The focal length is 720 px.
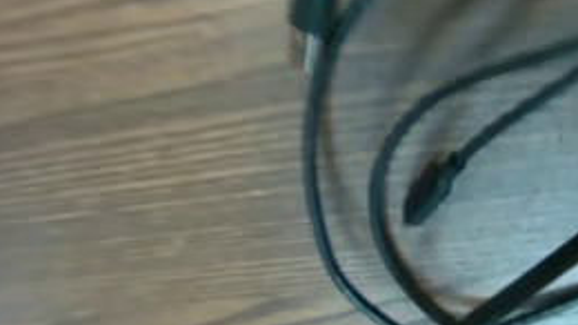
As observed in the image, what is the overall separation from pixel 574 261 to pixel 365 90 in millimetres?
93

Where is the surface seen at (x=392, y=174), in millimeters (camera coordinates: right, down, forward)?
(37, 4, 250)

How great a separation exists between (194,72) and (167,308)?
107 mm

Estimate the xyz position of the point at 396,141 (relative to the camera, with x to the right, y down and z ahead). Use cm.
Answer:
(3.7, -0.7, 24.4)

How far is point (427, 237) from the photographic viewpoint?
10.11 inches

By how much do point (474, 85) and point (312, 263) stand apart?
0.311ft

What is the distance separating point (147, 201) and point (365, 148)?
9.1cm

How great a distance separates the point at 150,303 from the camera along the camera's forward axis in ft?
1.02

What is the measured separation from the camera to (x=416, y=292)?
10.52 inches

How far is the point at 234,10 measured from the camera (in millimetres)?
241

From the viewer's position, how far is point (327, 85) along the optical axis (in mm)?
242

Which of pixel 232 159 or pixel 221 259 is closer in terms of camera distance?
pixel 232 159

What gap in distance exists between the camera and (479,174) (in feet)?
0.79

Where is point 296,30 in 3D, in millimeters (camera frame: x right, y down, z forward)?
(3, -43, 237)

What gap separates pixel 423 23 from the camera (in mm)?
224

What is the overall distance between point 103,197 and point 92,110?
0.119ft

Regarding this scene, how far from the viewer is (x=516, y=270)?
25.1 cm

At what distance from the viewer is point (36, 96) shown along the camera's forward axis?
280 mm

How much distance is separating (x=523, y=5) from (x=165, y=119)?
0.13m
